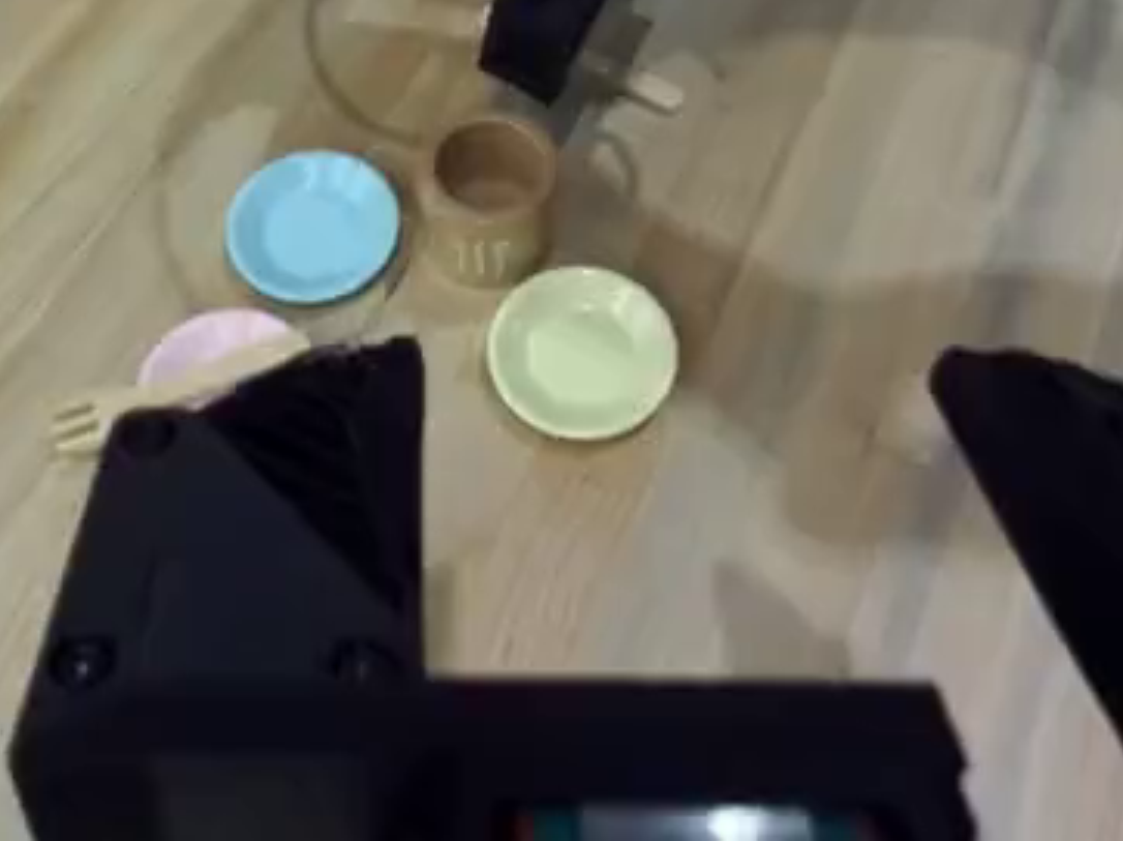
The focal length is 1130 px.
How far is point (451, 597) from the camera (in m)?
0.446
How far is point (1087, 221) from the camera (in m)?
0.504
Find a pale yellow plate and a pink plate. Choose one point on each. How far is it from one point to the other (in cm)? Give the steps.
Pale yellow plate: pixel (581, 333), depth ≈ 48.9 cm
Pink plate: pixel (224, 330), depth ≈ 49.4 cm
Offset in the image plane ≈ 15.5 cm
Depth offset = 49.4 − 48.9 = 0.5 cm
Distance = √(offset in the image plane² + depth offset²) = √(15.5² + 0.5²) = 15.5 cm
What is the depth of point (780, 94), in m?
0.543
